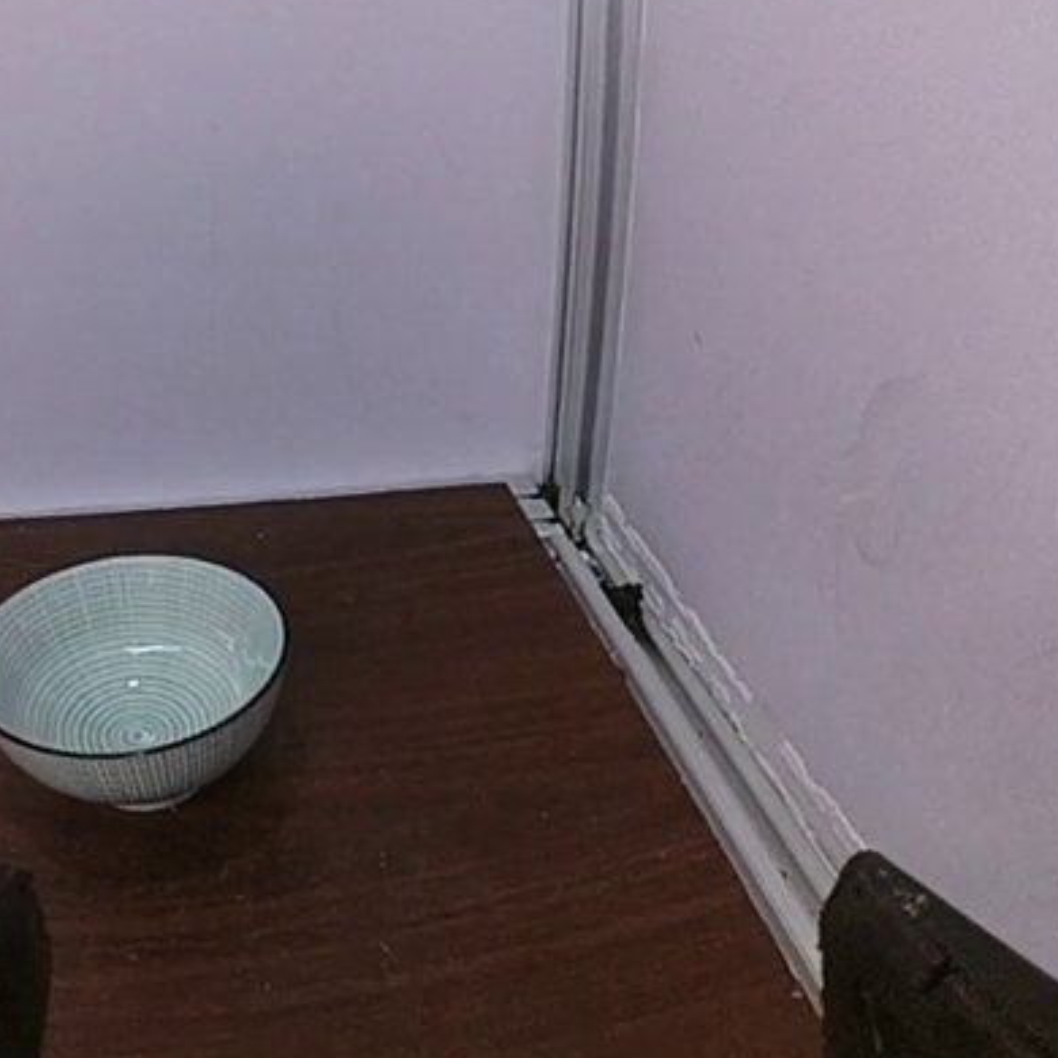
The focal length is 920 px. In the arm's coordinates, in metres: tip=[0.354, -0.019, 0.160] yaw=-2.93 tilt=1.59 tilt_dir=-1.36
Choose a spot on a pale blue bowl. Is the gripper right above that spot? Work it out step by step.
Pale blue bowl: pixel (126, 674)
Going straight down, the gripper lands: below the image
Gap right in the image ≈ -0.111 m
Gap up in the image ≈ 0.202 m
Image right, in the arm's axes = (cos(yaw), sin(yaw)) = (cos(-2.93), sin(-2.93)) = (-0.978, -0.210)
Image up, in the arm's axes = (-sin(yaw), cos(yaw)) = (0.210, -0.978)
Move = gap right × image right + gap up × image up = -0.111 × (-0.978, -0.210) + 0.202 × (0.210, -0.978) = (0.151, -0.174) m
Goal = tip + move = (0.354, -0.019) + (0.151, -0.174) = (0.505, -0.193) m
Distance to move = √(0.151² + (-0.174)²) = 0.230 m
Lined up (within 0.02 m)? 0.230 ≥ 0.02, so no
